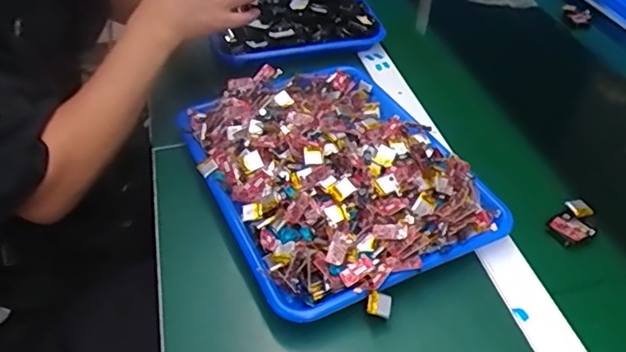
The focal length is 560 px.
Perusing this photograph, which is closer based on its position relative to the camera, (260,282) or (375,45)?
(260,282)

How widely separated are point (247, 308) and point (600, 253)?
0.329 metres

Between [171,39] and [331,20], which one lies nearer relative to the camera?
[171,39]

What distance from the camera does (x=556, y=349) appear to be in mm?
469

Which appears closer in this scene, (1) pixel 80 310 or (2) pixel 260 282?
(2) pixel 260 282

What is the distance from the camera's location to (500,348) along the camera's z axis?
1.496ft

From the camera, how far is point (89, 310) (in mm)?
728

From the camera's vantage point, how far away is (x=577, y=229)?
53.5cm

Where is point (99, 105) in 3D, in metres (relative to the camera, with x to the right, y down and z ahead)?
(-0.218, -0.072, 0.569)

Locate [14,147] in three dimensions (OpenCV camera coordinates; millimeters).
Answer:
(-288, -27, 538)

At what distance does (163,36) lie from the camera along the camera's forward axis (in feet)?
1.942

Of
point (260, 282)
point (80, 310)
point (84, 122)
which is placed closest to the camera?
point (260, 282)

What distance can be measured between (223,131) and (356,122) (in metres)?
0.150

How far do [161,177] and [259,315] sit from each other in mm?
219

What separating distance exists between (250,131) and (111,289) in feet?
1.012

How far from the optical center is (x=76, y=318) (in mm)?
723

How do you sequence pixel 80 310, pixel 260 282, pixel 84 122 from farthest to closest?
pixel 80 310 > pixel 84 122 > pixel 260 282

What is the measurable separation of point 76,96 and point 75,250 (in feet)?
0.752

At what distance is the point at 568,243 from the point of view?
53.1 cm

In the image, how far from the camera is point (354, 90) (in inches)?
26.96

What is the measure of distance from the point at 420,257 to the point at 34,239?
0.475 meters

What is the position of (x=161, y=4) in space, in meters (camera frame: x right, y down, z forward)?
(-0.157, -0.177, 0.577)

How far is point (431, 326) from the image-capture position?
0.467 m
